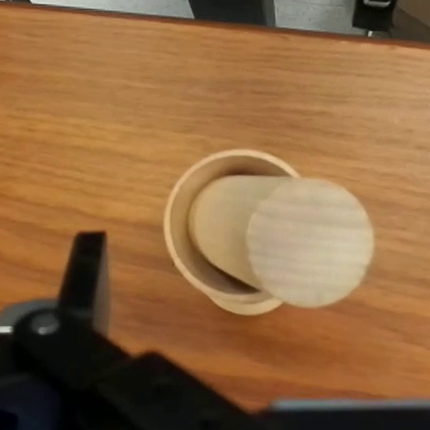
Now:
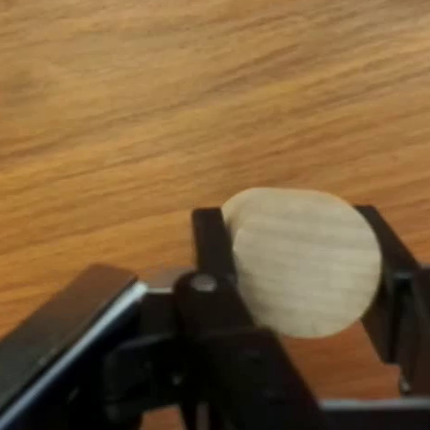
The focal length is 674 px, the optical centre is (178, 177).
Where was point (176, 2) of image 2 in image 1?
out of view
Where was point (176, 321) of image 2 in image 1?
on the gripper
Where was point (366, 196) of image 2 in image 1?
out of view
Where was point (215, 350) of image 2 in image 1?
on the gripper
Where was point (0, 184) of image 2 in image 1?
out of view
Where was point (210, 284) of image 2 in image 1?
on the gripper
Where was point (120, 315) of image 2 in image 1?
on the gripper
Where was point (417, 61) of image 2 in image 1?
hidden
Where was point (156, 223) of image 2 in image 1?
out of view
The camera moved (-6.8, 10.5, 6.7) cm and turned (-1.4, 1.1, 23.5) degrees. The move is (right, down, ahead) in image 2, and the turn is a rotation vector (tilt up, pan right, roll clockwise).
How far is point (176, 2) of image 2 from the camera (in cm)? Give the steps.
In image 1: out of view, so can't triangulate
Estimated depth ~ 22.0 cm
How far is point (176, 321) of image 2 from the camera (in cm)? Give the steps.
In image 1: it moves with the camera, so can't triangulate
Estimated depth ~ 12.1 cm
